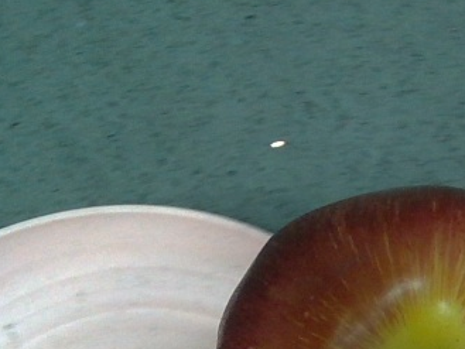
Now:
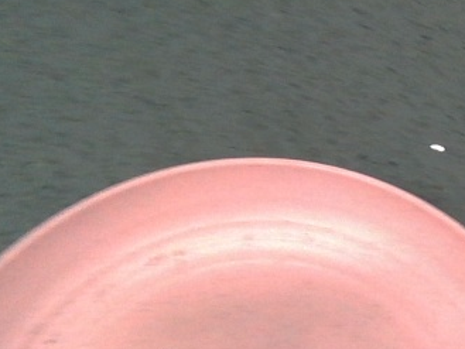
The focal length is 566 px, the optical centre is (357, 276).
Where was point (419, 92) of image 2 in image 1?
[250, 84]
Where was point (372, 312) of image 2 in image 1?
out of view
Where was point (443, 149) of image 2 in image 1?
[283, 144]
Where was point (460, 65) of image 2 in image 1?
[292, 43]
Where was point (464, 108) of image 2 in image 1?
[301, 92]
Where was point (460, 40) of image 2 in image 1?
[289, 12]
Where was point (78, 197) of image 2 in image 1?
out of view
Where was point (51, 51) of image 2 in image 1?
out of view
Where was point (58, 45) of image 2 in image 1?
out of view
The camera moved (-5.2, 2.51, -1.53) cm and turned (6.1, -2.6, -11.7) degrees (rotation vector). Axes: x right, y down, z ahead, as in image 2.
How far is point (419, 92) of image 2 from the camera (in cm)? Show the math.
Same point in image 1: (250, 84)
Lens distortion: small
Without the rotation = (250, 84) rotated by (-6.1, 2.6, 11.7) degrees = (313, 135)
Disparity in x = 313 - 419 = -106 px
Pixels from centre = 313 - 357 = -44 px
Depth = (focal length · move right - pixels from centre · move ahead) / disparity = (566 · (-5.2) - (-44) · (-1.53)) / (-106) = (-2943.2 - 67.32) / (-106) = -3010.52 / (-106) = 28.4 cm
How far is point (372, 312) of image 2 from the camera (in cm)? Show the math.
Same point in image 1: out of view, so can't triangulate
Depth by eye ≈ 21.9 cm
